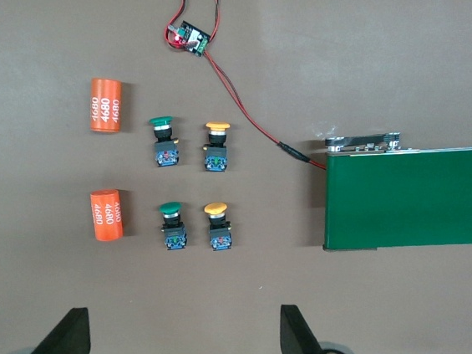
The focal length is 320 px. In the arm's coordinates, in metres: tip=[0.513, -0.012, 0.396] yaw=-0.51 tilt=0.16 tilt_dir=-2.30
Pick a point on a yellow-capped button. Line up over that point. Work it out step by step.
Yellow-capped button: pixel (215, 208)
Spot straight below the gripper: (209, 172)
Gap right in the image ≈ 0.010 m
Gap up in the image ≈ -0.062 m
Image right, in the arm's axes = (cos(yaw), sin(yaw)) = (cos(-0.51), sin(-0.51)) = (0.873, -0.488)
Image up, in the arm's axes = (-sin(yaw), cos(yaw)) = (0.488, 0.873)
Move = gap right × image right + gap up × image up = 0.010 × (0.873, -0.488) + (-0.062) × (0.488, 0.873) = (-0.022, -0.059) m
Target = tip + move = (0.513, -0.012) + (-0.022, -0.059) = (0.491, -0.071) m
Distance to move = √((-0.022)² + (-0.059)²) = 0.063 m
Lined up already (within 0.02 m)? 0.063 ≥ 0.02, so no
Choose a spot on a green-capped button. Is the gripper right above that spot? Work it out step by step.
Green-capped button: pixel (170, 207)
Spot straight below the gripper: (209, 172)
Gap right in the image ≈ -0.067 m
Gap up in the image ≈ -0.060 m
Image right, in the arm's axes = (cos(yaw), sin(yaw)) = (cos(-0.51), sin(-0.51)) = (0.873, -0.488)
Image up, in the arm's axes = (-sin(yaw), cos(yaw)) = (0.488, 0.873)
Move = gap right × image right + gap up × image up = -0.067 × (0.873, -0.488) + (-0.060) × (0.488, 0.873) = (-0.088, -0.020) m
Target = tip + move = (0.513, -0.012) + (-0.088, -0.020) = (0.425, -0.032) m
Distance to move = √((-0.088)² + (-0.020)²) = 0.090 m
Lined up (within 0.02 m)? 0.090 ≥ 0.02, so no
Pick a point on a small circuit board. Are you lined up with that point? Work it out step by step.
Small circuit board: pixel (190, 37)
Spot straight below the gripper: (209, 172)
Gap right in the image ≈ -0.025 m
Gap up in the image ≈ 0.209 m
Image right, in the arm's axes = (cos(yaw), sin(yaw)) = (cos(-0.51), sin(-0.51)) = (0.873, -0.488)
Image up, in the arm's axes = (-sin(yaw), cos(yaw)) = (0.488, 0.873)
Move = gap right × image right + gap up × image up = -0.025 × (0.873, -0.488) + 0.209 × (0.488, 0.873) = (0.080, 0.195) m
Target = tip + move = (0.513, -0.012) + (0.080, 0.195) = (0.593, 0.183) m
Distance to move = √(0.080² + 0.195²) = 0.211 m
Lined up (within 0.02 m)? 0.211 ≥ 0.02, so no
